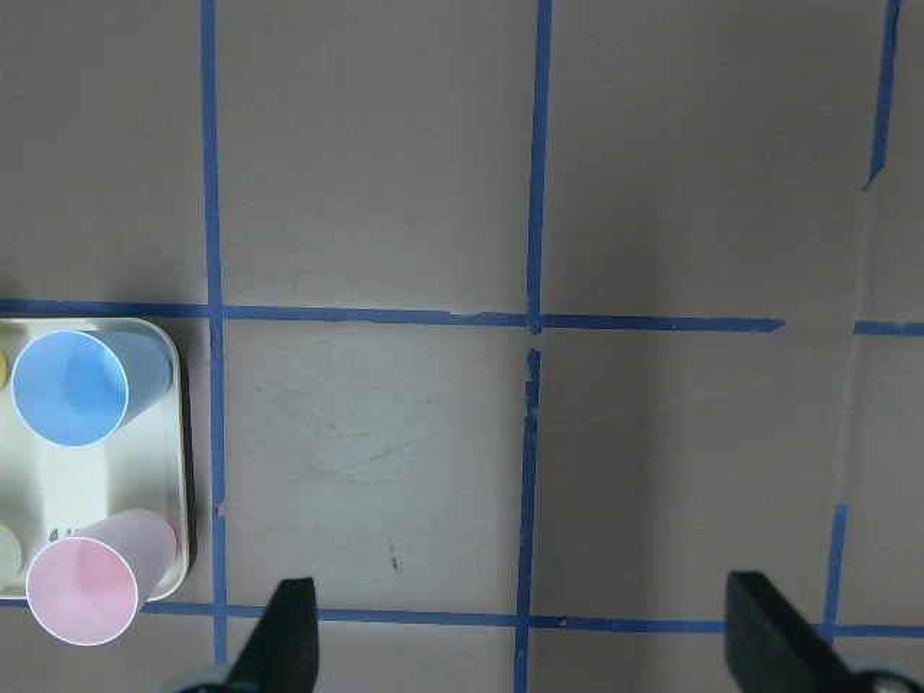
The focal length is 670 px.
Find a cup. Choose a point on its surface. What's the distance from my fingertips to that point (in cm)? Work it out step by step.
Where the fingertips would meet: pixel (518, 589), depth ≈ 16.0 cm
Cup: pixel (94, 576), depth ≈ 47.7 cm
Forward = object depth − fingertip depth = 47.7 − 16.0 = 31.7 cm
Right of the fingertips ≈ -27.8 cm
Down from the fingertips ≈ 10.5 cm
Distance = √(forward² + right² + down²) = √(31.7² + (-27.8)² + 10.5²) = 43.5 cm
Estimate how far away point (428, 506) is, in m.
0.521
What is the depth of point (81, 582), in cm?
47.0
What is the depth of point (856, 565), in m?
0.521
